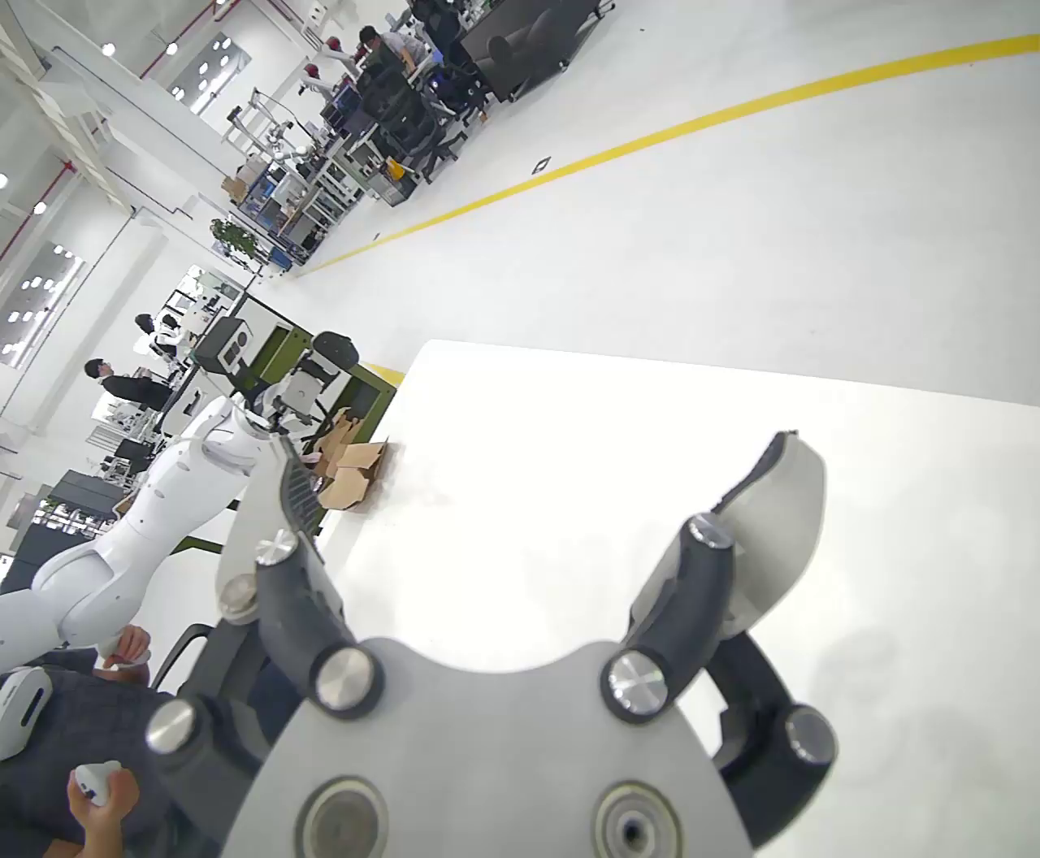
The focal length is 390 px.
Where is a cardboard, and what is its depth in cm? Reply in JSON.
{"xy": [355, 460], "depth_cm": 75.1}
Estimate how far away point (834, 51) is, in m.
1.351
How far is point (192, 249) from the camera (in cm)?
532.3
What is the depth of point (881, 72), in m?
1.159
